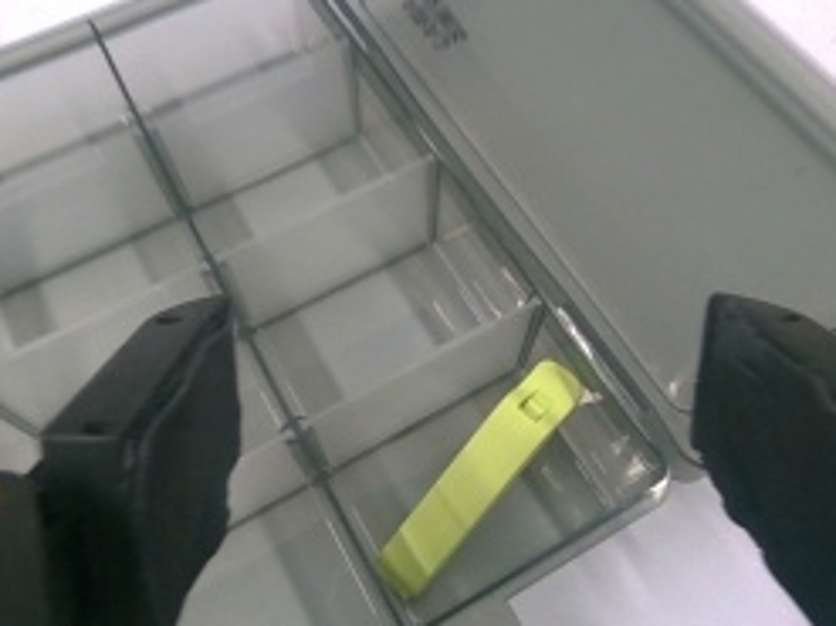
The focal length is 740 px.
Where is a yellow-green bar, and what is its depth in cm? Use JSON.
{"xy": [539, 404], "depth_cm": 17.1}
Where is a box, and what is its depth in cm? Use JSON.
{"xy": [424, 167], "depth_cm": 19.3}
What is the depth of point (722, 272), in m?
0.217
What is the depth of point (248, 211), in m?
0.234
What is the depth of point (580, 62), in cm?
25.4
